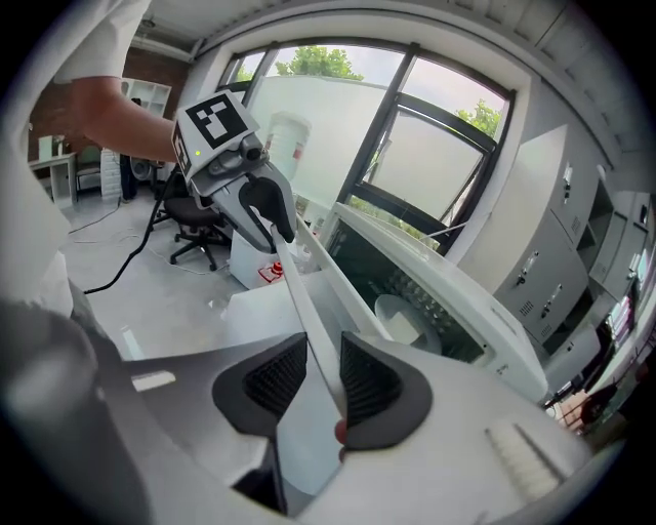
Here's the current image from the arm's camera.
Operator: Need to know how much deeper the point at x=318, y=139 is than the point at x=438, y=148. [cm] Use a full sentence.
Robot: Measured from the camera, the point at x=318, y=139 sits behind the point at x=438, y=148 by 29.2 centimetres.
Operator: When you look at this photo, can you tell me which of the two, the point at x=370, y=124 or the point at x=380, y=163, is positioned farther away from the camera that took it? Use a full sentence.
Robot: Measured from the camera, the farther of the point at x=370, y=124 and the point at x=380, y=163 is the point at x=380, y=163.
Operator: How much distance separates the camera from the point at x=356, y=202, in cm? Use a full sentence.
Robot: From the viewpoint of this photo, the point at x=356, y=202 is 125.4 centimetres away.
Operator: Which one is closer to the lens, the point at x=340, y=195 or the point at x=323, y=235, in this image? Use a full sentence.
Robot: Looking at the point at x=340, y=195 and the point at x=323, y=235, the camera sits closer to the point at x=323, y=235.
